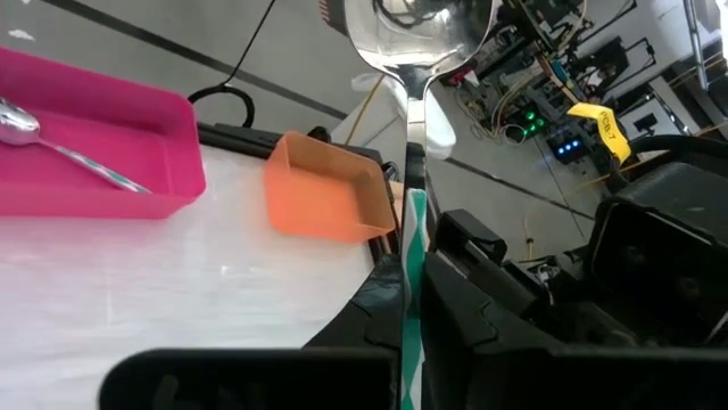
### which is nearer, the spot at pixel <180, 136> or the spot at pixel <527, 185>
spot at pixel <180, 136>

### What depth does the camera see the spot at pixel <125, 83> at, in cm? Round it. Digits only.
36

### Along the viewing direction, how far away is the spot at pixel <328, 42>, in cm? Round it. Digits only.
266

